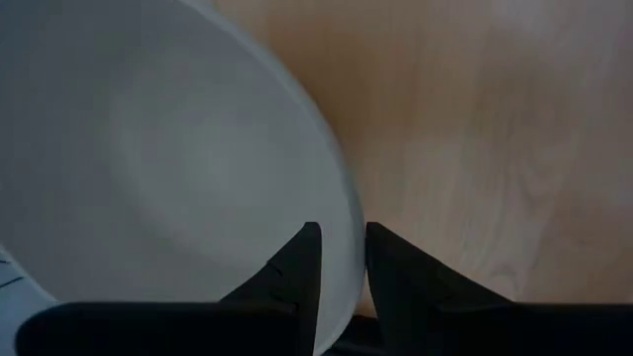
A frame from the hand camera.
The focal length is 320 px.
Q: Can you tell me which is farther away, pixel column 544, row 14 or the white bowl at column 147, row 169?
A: The white bowl at column 147, row 169 sits farther back.
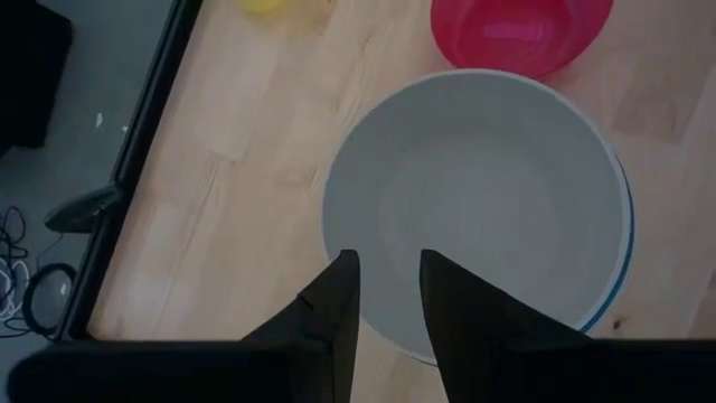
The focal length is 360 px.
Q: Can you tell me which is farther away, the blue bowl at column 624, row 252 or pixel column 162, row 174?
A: Pixel column 162, row 174 sits farther back.
